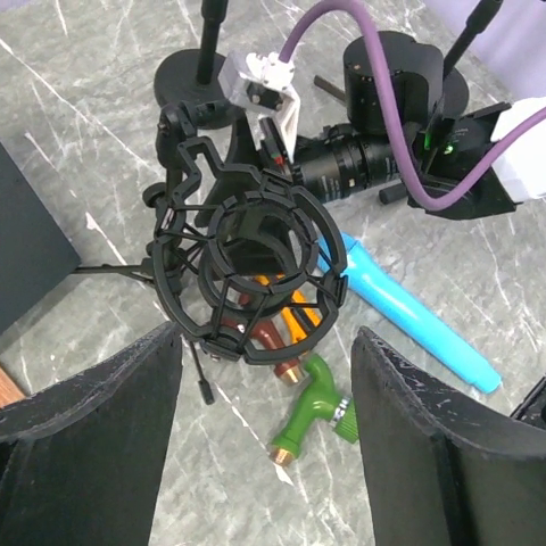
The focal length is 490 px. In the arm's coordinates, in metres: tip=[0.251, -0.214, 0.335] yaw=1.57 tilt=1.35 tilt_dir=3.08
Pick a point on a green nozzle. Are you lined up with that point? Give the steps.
Green nozzle: pixel (322, 404)
Where the gripper would land, going straight down: (190, 450)
Gap right in the picture: about 0.114 m
Gap up in the picture: about 0.042 m
Picture right, in the arm's axes = (cos(yaw), sin(yaw)) = (cos(1.57), sin(1.57)) = (0.001, 1.000)
Picture up, in the arm's axes = (-sin(yaw), cos(yaw)) = (-1.000, 0.001)
Move = gap right * picture right + gap up * picture up = 0.114 * (0.001, 1.000) + 0.042 * (-1.000, 0.001) = (-0.042, 0.114) m
New position = tip + move = (0.251, -0.214) + (-0.042, 0.114) = (0.209, -0.100) m
Length of the move = sqrt((-0.042)^2 + 0.114^2) = 0.121 m
Lined up (within 0.02 m)? 0.121 >= 0.02, so no
